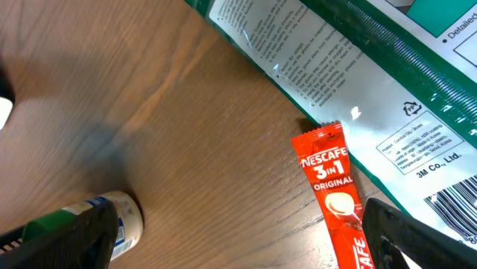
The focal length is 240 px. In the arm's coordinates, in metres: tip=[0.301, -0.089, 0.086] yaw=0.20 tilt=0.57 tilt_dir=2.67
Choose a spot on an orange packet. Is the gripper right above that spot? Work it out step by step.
Orange packet: at (320, 145)
Spot straight below the gripper: (295, 170)
Offset right in the image ≈ 0.019 m
Offset up in the image ≈ 0.022 m
Image right, in the arm's axes = (cos(yaw), sin(yaw)) = (cos(0.20), sin(0.20)) = (0.980, 0.199)
Image up, in the arm's axes = (-sin(yaw), cos(yaw)) = (-0.199, 0.980)
Move = offset right × image right + offset up × image up = 0.019 × (0.980, 0.199) + 0.022 × (-0.199, 0.980) = (0.014, 0.025) m
Target = tip + move = (0.301, -0.089) + (0.014, 0.025) = (0.315, -0.064) m
Length of the move = √(0.014² + 0.025²) = 0.029 m
Lined up (within 0.02 m)? 0.029 ≥ 0.02, so no
